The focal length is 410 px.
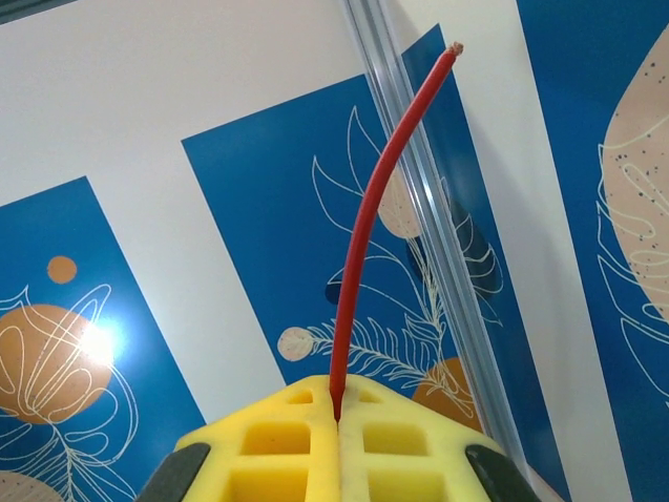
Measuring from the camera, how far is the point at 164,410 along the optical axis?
564 millimetres

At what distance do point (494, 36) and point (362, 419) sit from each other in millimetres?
362

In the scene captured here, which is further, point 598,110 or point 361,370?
point 361,370

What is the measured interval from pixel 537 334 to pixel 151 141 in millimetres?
509

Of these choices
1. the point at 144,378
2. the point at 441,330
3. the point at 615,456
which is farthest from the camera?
the point at 441,330

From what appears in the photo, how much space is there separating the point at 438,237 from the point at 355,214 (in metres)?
0.118

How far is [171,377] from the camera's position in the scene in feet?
1.832

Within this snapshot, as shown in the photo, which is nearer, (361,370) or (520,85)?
(520,85)

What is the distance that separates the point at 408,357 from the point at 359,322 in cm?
9.4

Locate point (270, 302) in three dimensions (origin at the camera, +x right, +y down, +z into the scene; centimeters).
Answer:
(-8.8, 7.1, 56.5)

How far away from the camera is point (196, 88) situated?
0.510 metres

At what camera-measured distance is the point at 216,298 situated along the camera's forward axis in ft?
1.813

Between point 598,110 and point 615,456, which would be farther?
point 615,456

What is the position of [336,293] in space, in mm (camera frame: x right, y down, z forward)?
(3, 59, 577)

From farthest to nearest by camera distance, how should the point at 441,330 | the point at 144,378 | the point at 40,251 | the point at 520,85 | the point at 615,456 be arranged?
the point at 441,330 → the point at 144,378 → the point at 40,251 → the point at 615,456 → the point at 520,85

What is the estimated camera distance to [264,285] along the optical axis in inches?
22.04

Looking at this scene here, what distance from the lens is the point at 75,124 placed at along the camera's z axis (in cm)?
49.4

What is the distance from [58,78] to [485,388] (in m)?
0.705

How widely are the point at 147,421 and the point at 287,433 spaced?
0.586m

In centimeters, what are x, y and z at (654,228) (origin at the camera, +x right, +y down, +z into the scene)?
(20.6, -1.5, 26.5)

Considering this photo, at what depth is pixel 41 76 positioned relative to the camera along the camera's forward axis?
48.1 centimetres

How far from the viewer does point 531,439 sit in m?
0.576

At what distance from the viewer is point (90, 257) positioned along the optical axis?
51.9 centimetres
